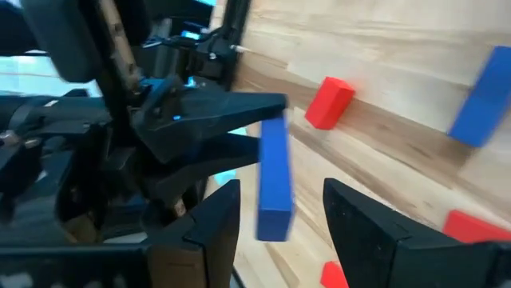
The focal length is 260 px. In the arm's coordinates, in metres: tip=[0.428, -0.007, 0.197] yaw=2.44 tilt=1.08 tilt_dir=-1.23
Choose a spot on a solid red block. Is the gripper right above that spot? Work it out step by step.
Solid red block: pixel (465, 228)
Spot straight below the gripper: (476, 181)
Error right in the image ≈ -0.006 m
Error up in the image ≈ -0.038 m
Image right, in the arm's axes = (cos(yaw), sin(yaw)) = (cos(2.44), sin(2.44)) = (-0.764, 0.645)
Image up, in the arm's axes = (-sin(yaw), cos(yaw)) = (-0.645, -0.764)
Move = error right × image right + error up × image up = -0.006 × (-0.764, 0.645) + (-0.038) × (-0.645, -0.764) = (0.029, 0.025) m
Goal = tip + move = (0.428, -0.007) + (0.029, 0.025) = (0.457, 0.018) m
Length of the move = √(0.029² + 0.025²) = 0.038 m
Lined up (within 0.02 m)? 0.038 ≥ 0.02, so no
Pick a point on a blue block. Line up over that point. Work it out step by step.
Blue block: pixel (275, 209)
Spot straight below the gripper: (476, 181)
Error right in the image ≈ -0.003 m
Error up in the image ≈ -0.009 m
Image right, in the arm's axes = (cos(yaw), sin(yaw)) = (cos(2.44), sin(2.44)) = (-0.764, 0.645)
Image up, in the arm's axes = (-sin(yaw), cos(yaw)) = (-0.645, -0.764)
Move = error right × image right + error up × image up = -0.003 × (-0.764, 0.645) + (-0.009) × (-0.645, -0.764) = (0.008, 0.005) m
Goal = tip + move = (0.428, -0.007) + (0.008, 0.005) = (0.436, -0.002) m
Length of the move = √(0.008² + 0.005²) = 0.009 m
Lined up already (within 0.02 m)? 0.009 < 0.02, so yes
